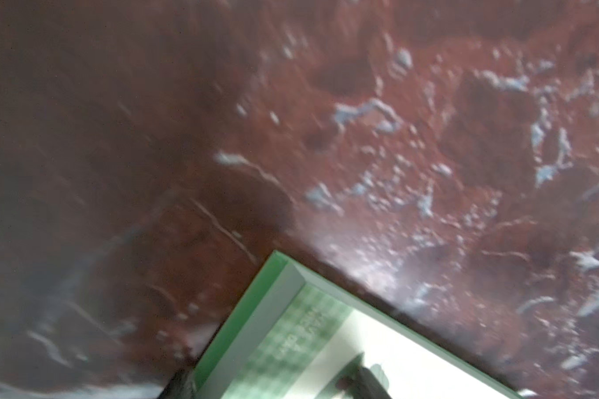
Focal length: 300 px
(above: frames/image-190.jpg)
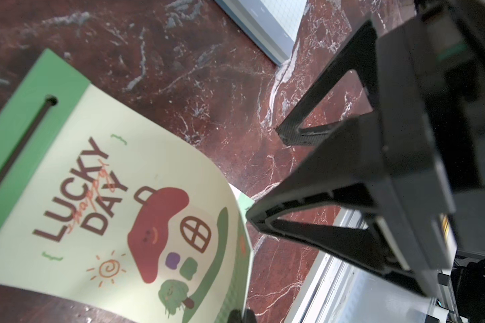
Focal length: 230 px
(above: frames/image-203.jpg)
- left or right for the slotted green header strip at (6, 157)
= left
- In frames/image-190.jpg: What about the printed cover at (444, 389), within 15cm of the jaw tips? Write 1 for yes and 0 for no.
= 1
